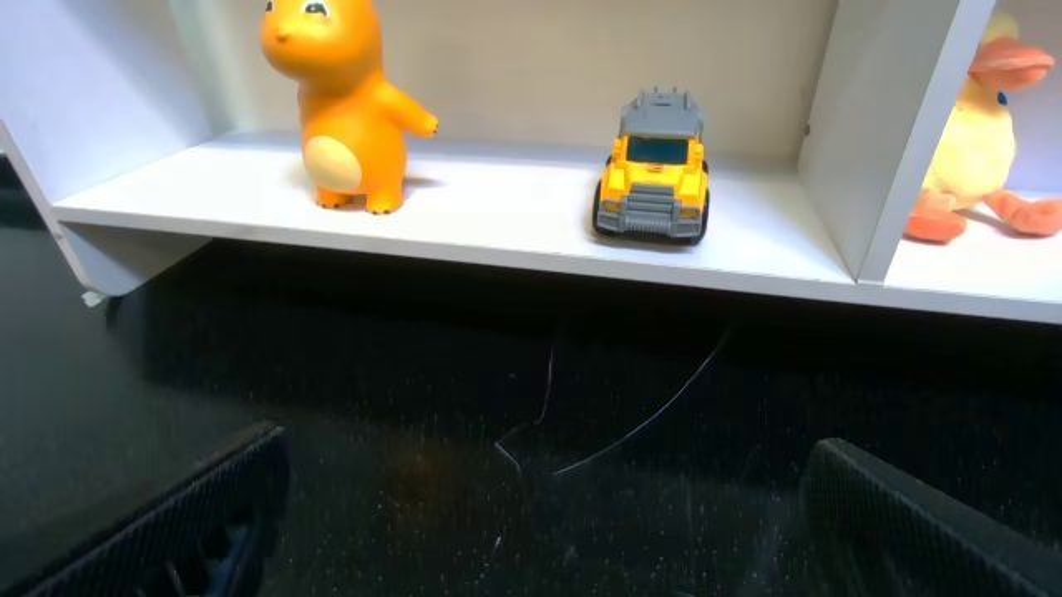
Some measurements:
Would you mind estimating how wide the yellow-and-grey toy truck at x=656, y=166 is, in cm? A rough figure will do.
5 cm
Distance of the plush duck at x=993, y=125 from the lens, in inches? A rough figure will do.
12 in
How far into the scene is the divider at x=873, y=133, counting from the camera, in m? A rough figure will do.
0.27 m
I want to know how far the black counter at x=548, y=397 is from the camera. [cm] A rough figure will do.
34 cm
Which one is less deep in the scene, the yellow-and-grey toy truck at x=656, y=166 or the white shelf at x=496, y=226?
The yellow-and-grey toy truck
